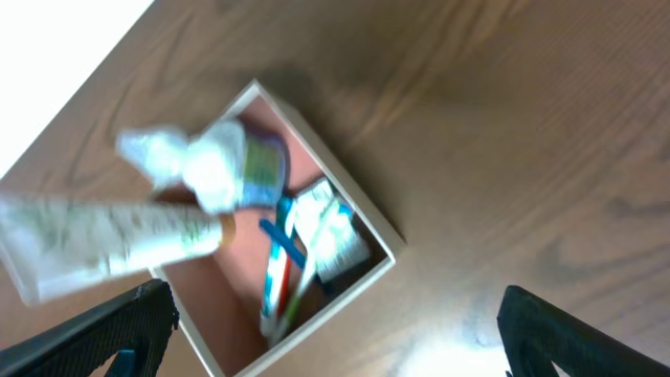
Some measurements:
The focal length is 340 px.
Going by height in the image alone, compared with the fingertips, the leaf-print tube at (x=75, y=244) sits higher.
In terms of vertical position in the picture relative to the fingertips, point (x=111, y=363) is further down.
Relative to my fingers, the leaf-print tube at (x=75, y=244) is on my left.
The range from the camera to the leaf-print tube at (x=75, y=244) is 230 mm.
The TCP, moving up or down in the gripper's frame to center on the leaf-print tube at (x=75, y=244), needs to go 60 mm down.
